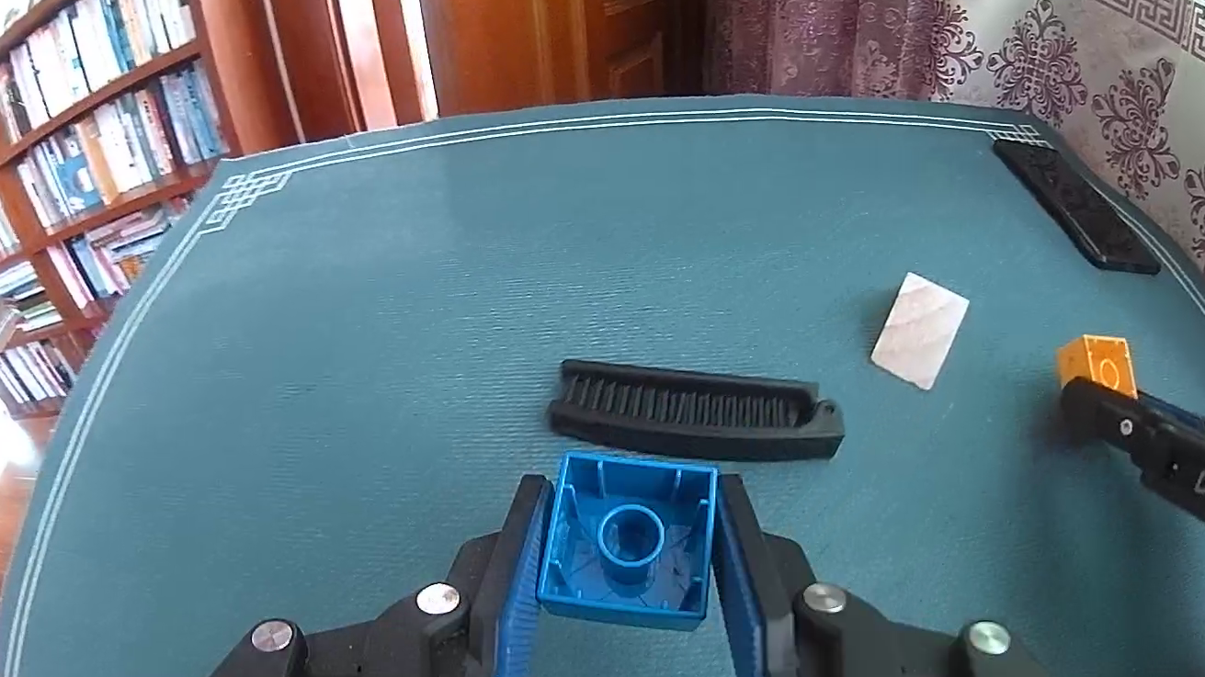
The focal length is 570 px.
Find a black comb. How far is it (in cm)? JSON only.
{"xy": [677, 414], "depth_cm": 19.2}
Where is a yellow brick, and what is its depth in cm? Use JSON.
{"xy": [1101, 360], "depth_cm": 16.6}
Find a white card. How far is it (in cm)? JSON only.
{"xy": [923, 322], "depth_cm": 20.7}
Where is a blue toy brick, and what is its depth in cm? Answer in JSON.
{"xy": [652, 571], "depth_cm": 10.1}
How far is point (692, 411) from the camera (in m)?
0.192
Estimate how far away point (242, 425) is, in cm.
20.6
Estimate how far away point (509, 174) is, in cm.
34.0
